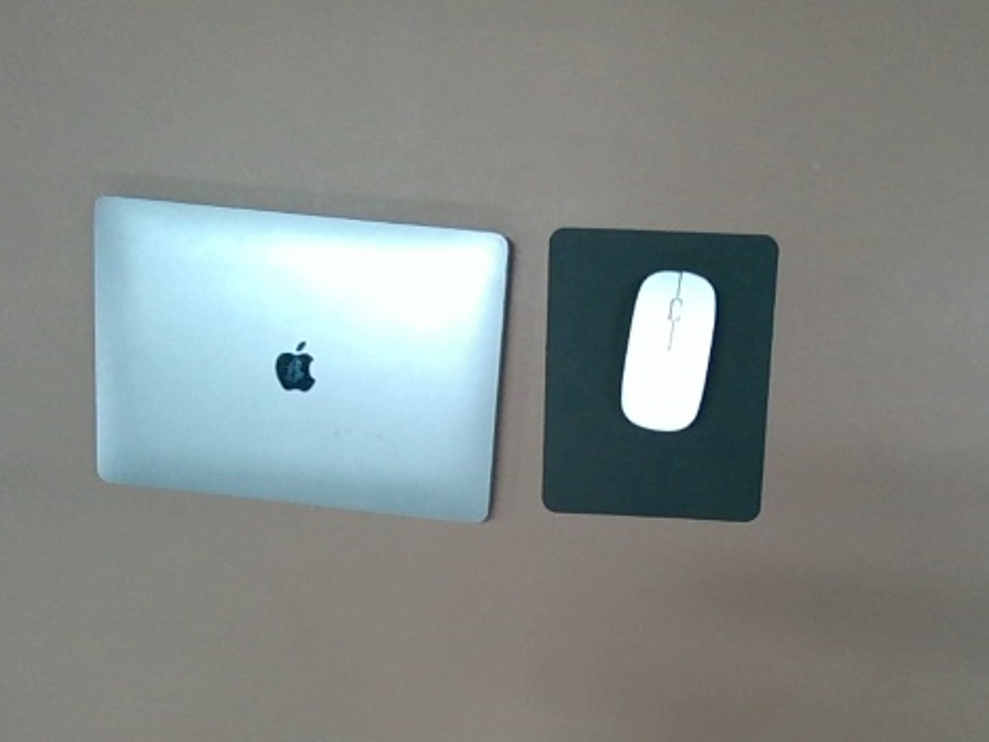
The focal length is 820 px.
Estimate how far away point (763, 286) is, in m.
0.588
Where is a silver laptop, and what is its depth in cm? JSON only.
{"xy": [290, 356], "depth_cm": 60.2}
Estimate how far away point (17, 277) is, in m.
0.606
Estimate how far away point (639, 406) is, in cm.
59.5
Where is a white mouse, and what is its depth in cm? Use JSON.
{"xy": [666, 364], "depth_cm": 58.5}
